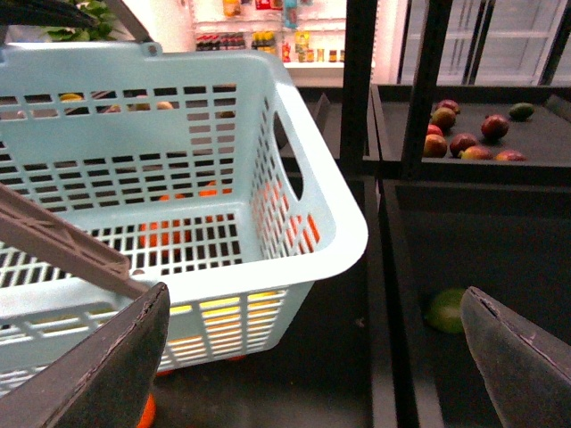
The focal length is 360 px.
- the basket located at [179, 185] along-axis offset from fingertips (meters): 0.33
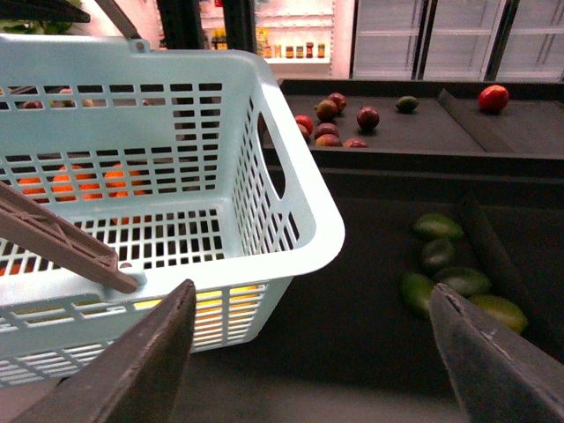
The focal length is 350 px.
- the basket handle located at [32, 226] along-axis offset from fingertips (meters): 0.04
